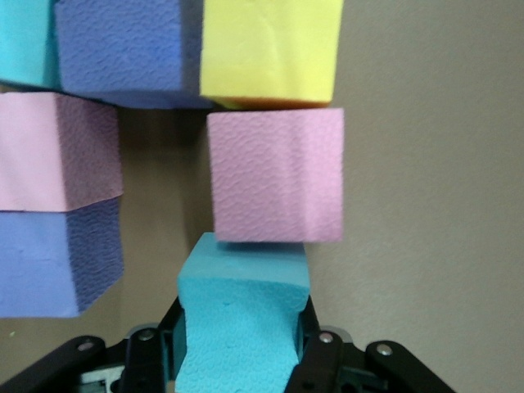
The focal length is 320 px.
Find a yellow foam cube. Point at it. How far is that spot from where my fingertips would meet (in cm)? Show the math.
Where the fingertips would meet: at (244, 319), depth ≈ 16.4 cm
Yellow foam cube: at (270, 49), depth ≈ 13.6 cm
Forward = object depth - fingertip depth = 13.6 - 16.4 = -2.8 cm
Right of the fingertips ≈ 1.3 cm
Down from the fingertips ≈ -12.7 cm
Distance = √(forward² + right² + down²) = √((-2.8)² + 1.3² + (-12.7)²) = 13.1 cm
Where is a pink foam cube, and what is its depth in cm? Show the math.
Location: (277, 159)
Edge pixels: (275, 111), (275, 241)
Size in pixels = 241 - 111 = 130 px
Physical size ≈ 5.8 cm
Depth = focal length · physical size / size in pixels = 320 · 5.8 / 130 = 14.3 cm
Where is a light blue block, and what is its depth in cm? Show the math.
Location: (244, 292)
Edge pixels: (185, 312), (298, 314)
Size in pixels = √((298 - 185)² + (314 - 312)²) = 113 px
Physical size ≈ 4.8 cm
Depth = focal length · physical size / size in pixels = 320 · 4.8 / 113 = 13.6 cm
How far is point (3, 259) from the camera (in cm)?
16.7
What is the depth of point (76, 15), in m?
0.143
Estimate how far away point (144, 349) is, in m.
0.107
